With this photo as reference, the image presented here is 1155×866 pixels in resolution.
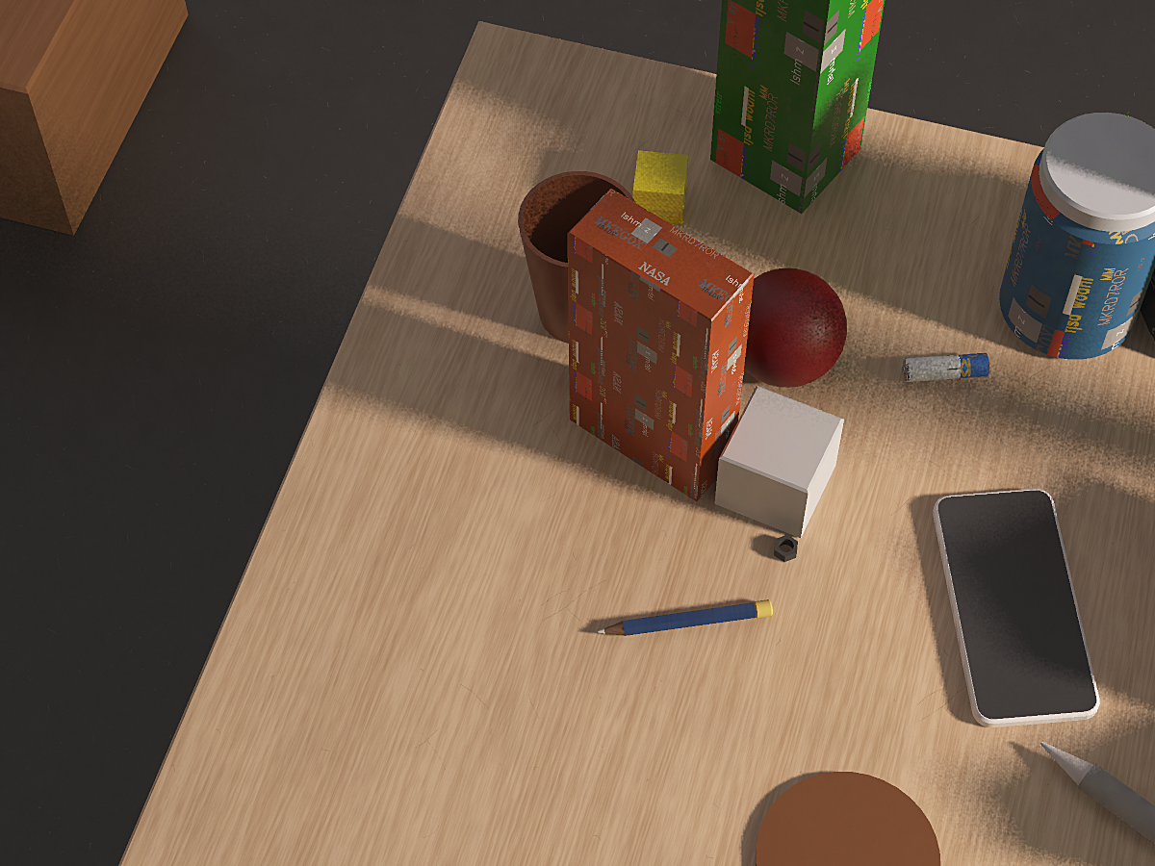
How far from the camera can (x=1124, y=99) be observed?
8.650ft

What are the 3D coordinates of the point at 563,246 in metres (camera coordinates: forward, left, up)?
(1.363, 0.008, 0.113)

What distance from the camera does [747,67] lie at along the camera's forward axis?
53.01 inches

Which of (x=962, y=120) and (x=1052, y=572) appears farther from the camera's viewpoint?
(x=962, y=120)

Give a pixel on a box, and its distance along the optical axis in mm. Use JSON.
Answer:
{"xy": [654, 341], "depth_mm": 1204}

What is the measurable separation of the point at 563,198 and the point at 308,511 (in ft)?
0.78

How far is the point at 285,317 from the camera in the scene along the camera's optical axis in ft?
8.13

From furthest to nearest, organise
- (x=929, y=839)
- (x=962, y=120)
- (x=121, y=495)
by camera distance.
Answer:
(x=962, y=120) > (x=121, y=495) > (x=929, y=839)

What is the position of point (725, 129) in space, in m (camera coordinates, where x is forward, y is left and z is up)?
(1.407, -0.092, 0.190)

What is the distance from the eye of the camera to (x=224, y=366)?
8.016 feet

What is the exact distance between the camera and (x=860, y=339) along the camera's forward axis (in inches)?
53.90

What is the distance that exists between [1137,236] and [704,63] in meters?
1.46

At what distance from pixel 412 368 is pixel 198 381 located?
3.668 ft

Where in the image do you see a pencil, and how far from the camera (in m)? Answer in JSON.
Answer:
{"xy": [691, 619], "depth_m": 1.259}

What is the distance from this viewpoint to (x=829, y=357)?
1311 millimetres

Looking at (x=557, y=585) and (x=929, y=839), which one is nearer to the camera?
(x=929, y=839)

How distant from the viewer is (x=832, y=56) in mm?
1305

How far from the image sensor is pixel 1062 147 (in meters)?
1.26

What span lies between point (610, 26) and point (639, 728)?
1.60 metres
